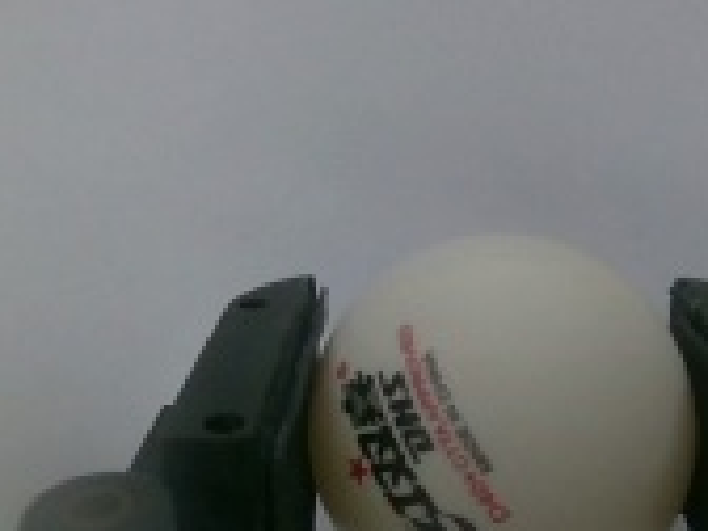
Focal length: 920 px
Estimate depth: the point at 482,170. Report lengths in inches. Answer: 6.1 inches
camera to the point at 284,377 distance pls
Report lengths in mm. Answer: 82 millimeters
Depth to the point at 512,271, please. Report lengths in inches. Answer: 2.9 inches
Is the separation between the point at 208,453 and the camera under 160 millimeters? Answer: yes
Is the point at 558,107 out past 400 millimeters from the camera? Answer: no
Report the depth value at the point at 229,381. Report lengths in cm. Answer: 8.0 centimeters
